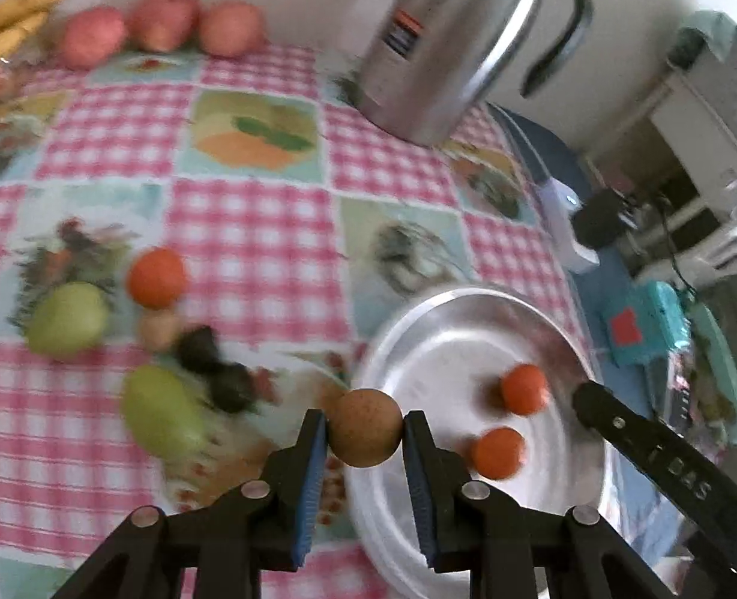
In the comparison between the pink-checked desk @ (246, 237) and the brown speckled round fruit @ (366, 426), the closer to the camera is the brown speckled round fruit.
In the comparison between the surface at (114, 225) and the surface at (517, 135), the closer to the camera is the surface at (114, 225).
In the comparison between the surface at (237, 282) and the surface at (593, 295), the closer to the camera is the surface at (237, 282).
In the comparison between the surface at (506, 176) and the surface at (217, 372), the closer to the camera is the surface at (217, 372).
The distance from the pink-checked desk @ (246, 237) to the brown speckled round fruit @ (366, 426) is 16.8 centimeters.
